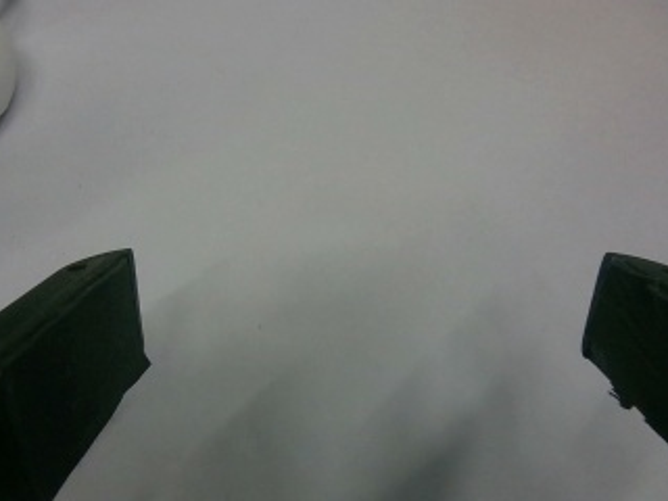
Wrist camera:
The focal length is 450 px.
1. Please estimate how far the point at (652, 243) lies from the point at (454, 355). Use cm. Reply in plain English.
The distance from the point at (652, 243) to the point at (454, 355) is 8.8 cm.
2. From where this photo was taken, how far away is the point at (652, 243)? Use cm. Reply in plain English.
In camera coordinates, the point at (652, 243) has a depth of 16.1 cm.
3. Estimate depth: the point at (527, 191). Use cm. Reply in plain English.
The range from the camera to the point at (527, 191) is 17.2 cm.
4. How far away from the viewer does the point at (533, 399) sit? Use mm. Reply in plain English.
The distance between the lens and the point at (533, 399) is 127 mm.
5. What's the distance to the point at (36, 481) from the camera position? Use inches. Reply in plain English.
From where the picture was taken, the point at (36, 481) is about 2.4 in away.
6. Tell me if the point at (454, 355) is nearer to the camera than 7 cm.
no
